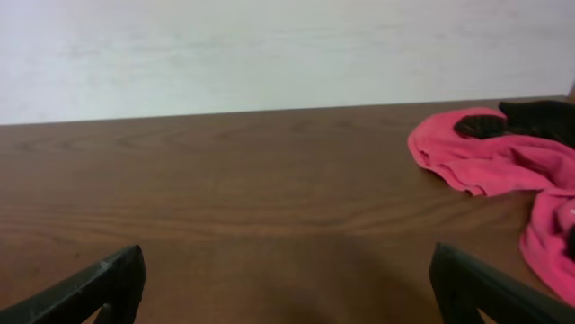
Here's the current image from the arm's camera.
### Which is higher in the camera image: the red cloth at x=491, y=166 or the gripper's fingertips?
the red cloth at x=491, y=166

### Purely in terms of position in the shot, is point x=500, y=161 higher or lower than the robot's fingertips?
higher

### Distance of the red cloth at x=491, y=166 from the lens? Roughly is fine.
approximately 38 centimetres

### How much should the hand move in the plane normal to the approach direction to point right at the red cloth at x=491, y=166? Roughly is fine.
27 centimetres to the right; 9 centimetres down

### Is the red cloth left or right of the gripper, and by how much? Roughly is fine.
27 centimetres to the right

